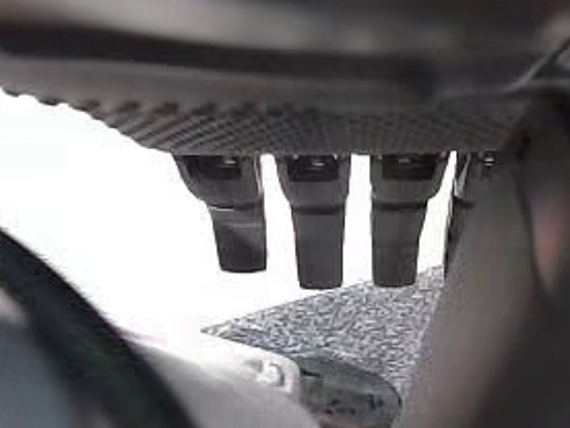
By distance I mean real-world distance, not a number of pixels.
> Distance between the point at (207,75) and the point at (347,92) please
1.4 cm
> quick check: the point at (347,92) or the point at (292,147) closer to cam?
The point at (347,92)
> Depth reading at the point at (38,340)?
5.5 cm
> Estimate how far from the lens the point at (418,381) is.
8.5 cm
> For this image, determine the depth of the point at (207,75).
6.6 cm
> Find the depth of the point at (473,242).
7.3 cm
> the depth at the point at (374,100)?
6.7 cm
